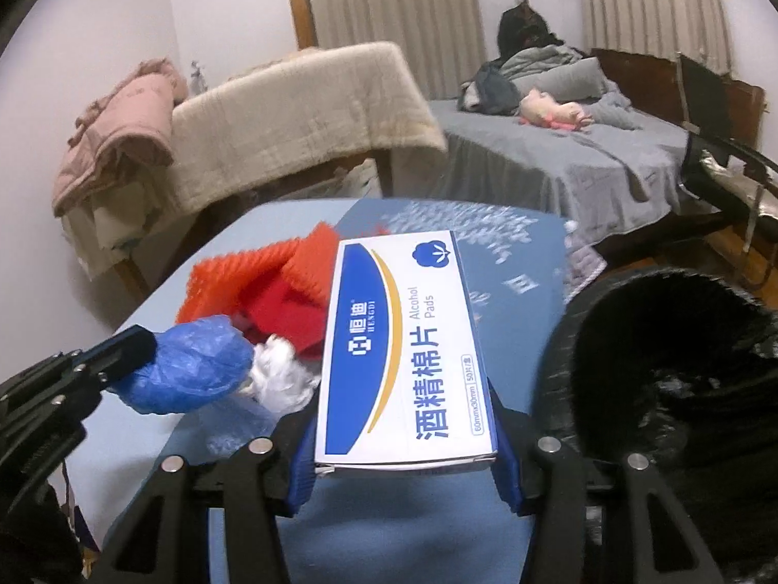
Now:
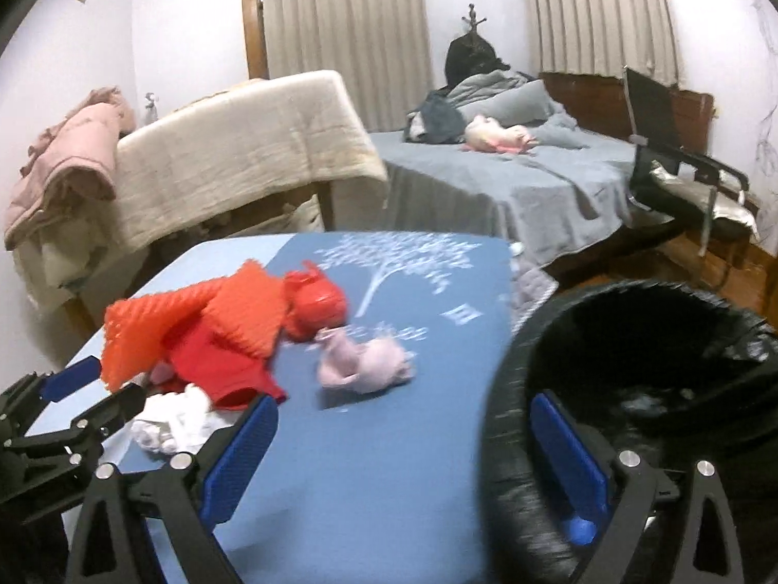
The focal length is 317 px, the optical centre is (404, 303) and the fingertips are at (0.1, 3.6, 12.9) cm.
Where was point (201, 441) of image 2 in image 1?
[282, 389]
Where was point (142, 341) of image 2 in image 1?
[224, 296]
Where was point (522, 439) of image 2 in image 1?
[570, 397]
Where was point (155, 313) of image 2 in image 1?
[240, 270]
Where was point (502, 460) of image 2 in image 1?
[553, 413]
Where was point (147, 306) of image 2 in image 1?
[233, 263]
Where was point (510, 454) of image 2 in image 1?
[559, 408]
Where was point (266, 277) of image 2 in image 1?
[339, 239]
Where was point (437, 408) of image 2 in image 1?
[496, 366]
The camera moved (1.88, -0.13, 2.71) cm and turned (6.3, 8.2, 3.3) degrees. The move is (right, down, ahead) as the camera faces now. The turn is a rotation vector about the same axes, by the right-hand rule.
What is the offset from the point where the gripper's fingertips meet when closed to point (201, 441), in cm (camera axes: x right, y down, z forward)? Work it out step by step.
Match in image 1: (282, 389)
Lens distortion: too large to triangulate
Estimated depth ~ 15.2 cm
Right of the camera ~ -12.6 cm
Down from the camera ~ 8.6 cm
From the fingertips = (right, down, depth) - fingertips = (-12.6, 8.6, 15.2) - (0.1, 3.6, 12.9) = (-12.7, 5.0, 2.3) cm
Between the fingers? no
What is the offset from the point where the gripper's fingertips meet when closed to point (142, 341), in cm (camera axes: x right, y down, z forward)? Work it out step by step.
Match in image 1: (224, 296)
Lens distortion: too large to triangulate
Estimated depth ~ 17.1 cm
Right of the camera ~ -19.2 cm
Down from the camera ~ 2.8 cm
From the fingertips = (right, down, depth) - fingertips = (-19.2, 2.8, 17.1) - (0.1, 3.6, 12.9) = (-19.3, -0.8, 4.2) cm
Between the fingers? no
